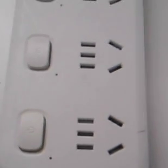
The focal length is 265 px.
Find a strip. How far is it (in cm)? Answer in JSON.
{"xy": [77, 108], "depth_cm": 12.9}
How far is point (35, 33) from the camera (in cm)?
13.9
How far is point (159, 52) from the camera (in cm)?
17.2
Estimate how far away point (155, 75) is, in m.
0.17
